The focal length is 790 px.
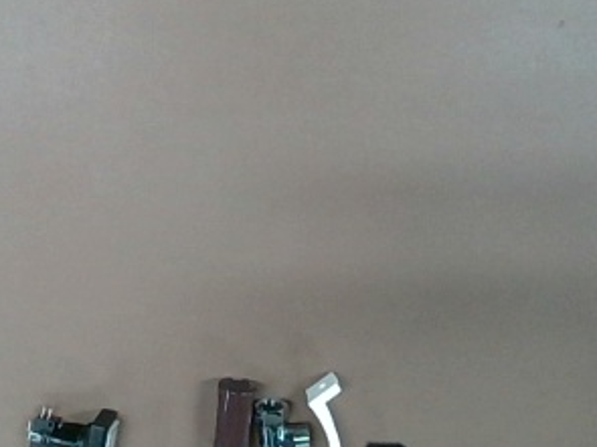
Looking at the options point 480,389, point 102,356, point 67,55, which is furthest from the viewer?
point 480,389

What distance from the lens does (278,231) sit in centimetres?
58.2

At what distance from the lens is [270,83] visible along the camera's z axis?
0.564 meters

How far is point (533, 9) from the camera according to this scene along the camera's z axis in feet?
1.911

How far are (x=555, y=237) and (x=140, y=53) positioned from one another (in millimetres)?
334

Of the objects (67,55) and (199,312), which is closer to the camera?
(67,55)

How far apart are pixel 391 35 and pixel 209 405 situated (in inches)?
11.99

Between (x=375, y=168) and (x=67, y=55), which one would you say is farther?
(x=375, y=168)

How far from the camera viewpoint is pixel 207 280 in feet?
1.904

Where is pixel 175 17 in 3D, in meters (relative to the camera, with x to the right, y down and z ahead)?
(-0.088, -0.147, 0.546)

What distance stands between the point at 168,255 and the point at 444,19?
26.1cm

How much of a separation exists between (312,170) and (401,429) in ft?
0.691

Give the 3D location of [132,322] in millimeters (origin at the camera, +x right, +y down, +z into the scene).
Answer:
(-124, 74, 578)

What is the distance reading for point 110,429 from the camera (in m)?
0.570

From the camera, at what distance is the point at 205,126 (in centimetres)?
56.2

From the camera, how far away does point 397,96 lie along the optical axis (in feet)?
1.898

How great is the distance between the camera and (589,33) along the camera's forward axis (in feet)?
1.940

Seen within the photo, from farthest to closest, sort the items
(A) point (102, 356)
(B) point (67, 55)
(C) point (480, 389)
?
(C) point (480, 389) → (A) point (102, 356) → (B) point (67, 55)

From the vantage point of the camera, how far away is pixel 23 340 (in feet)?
1.863

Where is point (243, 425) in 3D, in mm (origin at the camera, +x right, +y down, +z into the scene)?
(-41, 147, 578)

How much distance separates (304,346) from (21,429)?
0.224 m

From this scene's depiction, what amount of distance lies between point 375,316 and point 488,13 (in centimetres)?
23.5

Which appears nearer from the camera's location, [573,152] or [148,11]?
[148,11]
